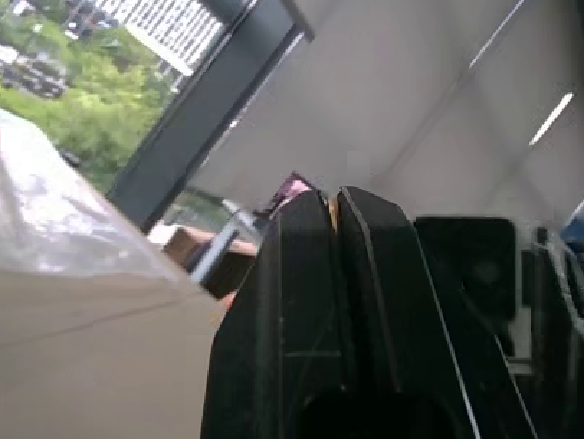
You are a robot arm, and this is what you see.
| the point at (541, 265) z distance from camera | 7 inches. |
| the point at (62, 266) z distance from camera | 21 inches. |
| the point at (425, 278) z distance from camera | 3 inches. |
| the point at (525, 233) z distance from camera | 7 inches. |
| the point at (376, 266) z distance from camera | 3 inches. |
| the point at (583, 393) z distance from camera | 7 inches. |
